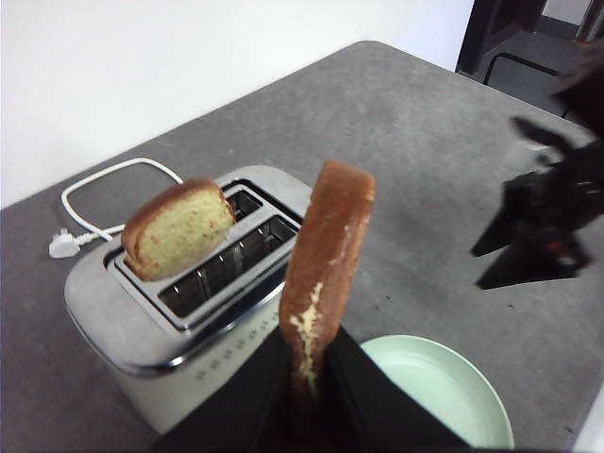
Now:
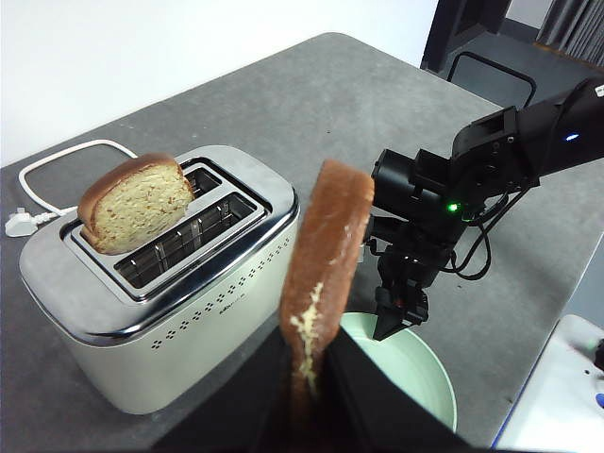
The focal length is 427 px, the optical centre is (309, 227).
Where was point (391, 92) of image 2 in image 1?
[428, 100]
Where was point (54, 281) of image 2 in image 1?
[99, 311]
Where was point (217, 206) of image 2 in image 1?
[259, 229]
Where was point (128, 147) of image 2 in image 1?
[167, 165]
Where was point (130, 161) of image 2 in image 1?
[174, 188]
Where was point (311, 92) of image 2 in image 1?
[347, 102]
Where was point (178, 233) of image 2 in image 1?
[220, 258]
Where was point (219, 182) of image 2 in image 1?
[260, 204]
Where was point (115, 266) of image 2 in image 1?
[159, 295]
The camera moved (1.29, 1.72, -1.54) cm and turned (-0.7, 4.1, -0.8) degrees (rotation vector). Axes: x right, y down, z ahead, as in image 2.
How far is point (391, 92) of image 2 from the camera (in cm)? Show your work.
Match in image 1: (428, 100)
Lens distortion: small
Without the rotation = (428, 100) rotated by (0.7, -4.1, 0.8) degrees = (398, 98)
Disparity in x = 398 - 391 = 7 px, too small to triangulate
Depth by eye: about 98.2 cm
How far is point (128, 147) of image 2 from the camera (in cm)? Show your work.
Match in image 1: (167, 165)
Lens distortion: small
Without the rotation = (167, 165) rotated by (0.7, -4.1, 0.8) degrees = (133, 156)
Disparity in y = 156 - 147 = 9 px, too small to triangulate
Depth by eye: about 75.7 cm
